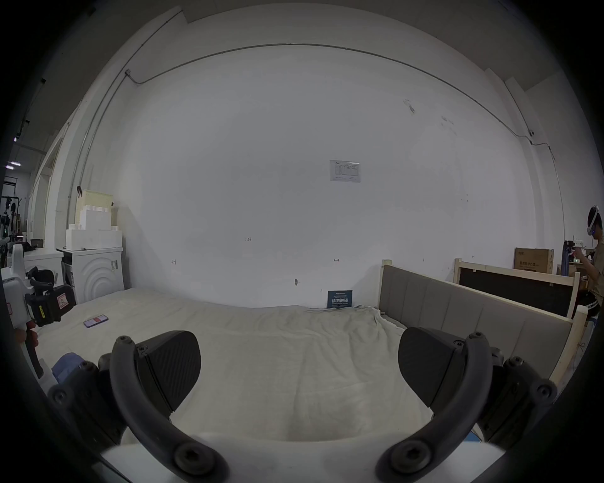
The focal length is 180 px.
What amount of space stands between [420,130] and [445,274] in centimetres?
135.0

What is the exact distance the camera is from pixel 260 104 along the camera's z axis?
1.181 m

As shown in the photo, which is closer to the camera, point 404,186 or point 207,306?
point 207,306

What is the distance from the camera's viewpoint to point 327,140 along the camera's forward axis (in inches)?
47.50

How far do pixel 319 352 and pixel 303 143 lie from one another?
1311 millimetres

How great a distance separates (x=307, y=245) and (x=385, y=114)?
1.358 m

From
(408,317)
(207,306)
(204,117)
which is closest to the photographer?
(408,317)

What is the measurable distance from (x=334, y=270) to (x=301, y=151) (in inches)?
35.17

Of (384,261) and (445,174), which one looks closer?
(384,261)

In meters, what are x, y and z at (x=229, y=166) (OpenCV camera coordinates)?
(-0.541, -0.565, 1.187)

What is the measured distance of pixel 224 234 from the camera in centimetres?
119.6

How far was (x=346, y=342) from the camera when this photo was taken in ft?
2.283

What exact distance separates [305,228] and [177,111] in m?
1.716

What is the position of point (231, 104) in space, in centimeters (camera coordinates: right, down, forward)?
(-61.7, -119.7, 117.1)

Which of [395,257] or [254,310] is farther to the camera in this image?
[395,257]

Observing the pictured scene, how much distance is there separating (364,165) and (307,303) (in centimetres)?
109.6

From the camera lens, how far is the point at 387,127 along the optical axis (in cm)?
122.0

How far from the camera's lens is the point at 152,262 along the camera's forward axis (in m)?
1.182

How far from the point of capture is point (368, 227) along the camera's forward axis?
4.020 feet

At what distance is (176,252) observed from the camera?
46.74 inches

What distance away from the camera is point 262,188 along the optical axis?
119.9 centimetres

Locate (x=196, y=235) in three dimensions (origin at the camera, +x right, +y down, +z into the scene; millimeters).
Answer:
(-793, -48, 1190)

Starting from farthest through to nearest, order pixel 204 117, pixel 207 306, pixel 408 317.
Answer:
pixel 204 117 → pixel 207 306 → pixel 408 317
